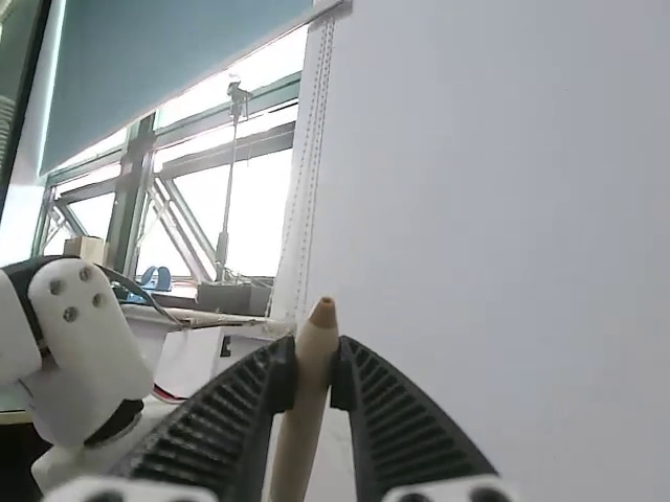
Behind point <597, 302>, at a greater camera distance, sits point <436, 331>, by 10.1 centimeters.
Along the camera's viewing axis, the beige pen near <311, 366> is 12.4 centimeters out.
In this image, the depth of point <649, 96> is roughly 44.5 centimeters.
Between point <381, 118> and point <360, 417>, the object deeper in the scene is point <381, 118>.
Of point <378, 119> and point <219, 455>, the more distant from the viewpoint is point <378, 119>.
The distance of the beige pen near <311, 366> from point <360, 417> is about 3.0 centimeters.
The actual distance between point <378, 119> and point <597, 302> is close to 37.4 centimeters.
